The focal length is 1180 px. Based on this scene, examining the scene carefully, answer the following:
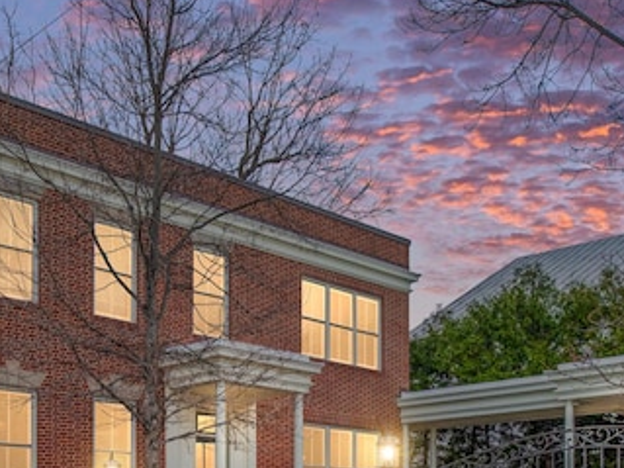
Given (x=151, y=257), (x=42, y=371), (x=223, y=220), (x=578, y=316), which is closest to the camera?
(x=151, y=257)

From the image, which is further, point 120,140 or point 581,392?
point 581,392

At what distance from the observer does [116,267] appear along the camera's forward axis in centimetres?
2168

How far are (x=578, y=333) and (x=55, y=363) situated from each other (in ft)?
46.1

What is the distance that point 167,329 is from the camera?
2230 cm

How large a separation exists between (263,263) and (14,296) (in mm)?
6645

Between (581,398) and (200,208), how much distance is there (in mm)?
8124

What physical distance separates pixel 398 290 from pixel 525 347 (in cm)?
364

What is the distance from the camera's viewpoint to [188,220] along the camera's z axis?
22.6m

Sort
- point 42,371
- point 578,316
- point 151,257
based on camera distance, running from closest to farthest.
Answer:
point 151,257 → point 42,371 → point 578,316

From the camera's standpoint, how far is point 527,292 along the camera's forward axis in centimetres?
3414

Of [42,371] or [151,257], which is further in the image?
[42,371]

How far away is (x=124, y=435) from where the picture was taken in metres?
21.1

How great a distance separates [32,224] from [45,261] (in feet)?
6.77

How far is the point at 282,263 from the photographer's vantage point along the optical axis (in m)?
25.5

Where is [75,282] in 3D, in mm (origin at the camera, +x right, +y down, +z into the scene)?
(-4145, 857, 20523)

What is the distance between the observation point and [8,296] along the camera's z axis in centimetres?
1942

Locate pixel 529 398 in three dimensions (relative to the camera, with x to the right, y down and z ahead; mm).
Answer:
(4438, 3362, 24047)

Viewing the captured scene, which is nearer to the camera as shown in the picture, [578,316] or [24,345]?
[24,345]

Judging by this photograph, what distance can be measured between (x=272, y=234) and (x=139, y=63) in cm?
915

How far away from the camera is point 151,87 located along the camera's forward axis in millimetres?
16413

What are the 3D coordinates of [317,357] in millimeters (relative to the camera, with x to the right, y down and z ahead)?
(131, 2767, 26337)

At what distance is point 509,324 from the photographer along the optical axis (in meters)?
30.5
